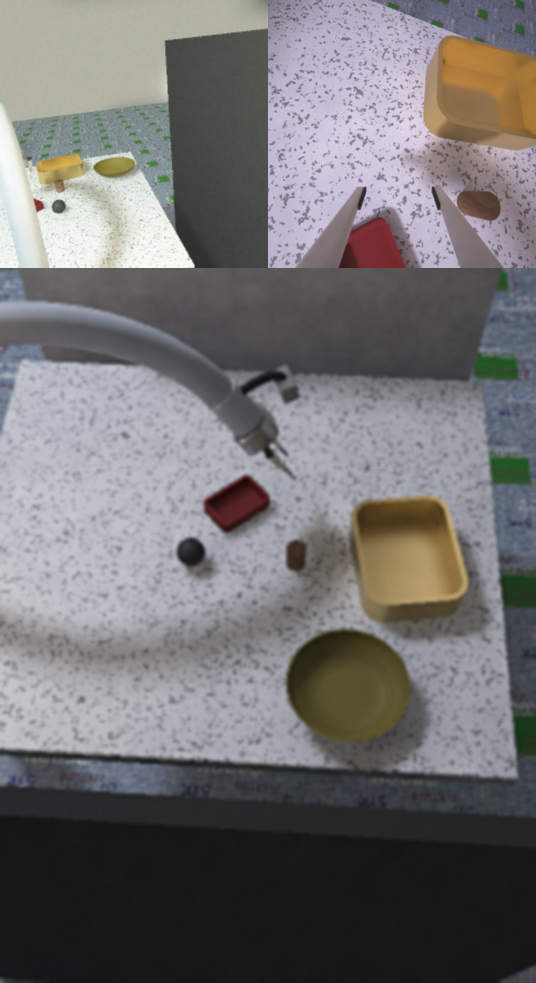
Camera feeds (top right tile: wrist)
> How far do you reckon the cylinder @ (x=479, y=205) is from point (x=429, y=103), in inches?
5.3 inches
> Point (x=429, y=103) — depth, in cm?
22.2 centimeters
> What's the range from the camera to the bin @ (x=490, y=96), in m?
0.279 meters
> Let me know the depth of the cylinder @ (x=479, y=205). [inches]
6.9 inches
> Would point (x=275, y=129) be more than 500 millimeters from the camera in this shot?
No
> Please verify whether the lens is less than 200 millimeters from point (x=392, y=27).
No
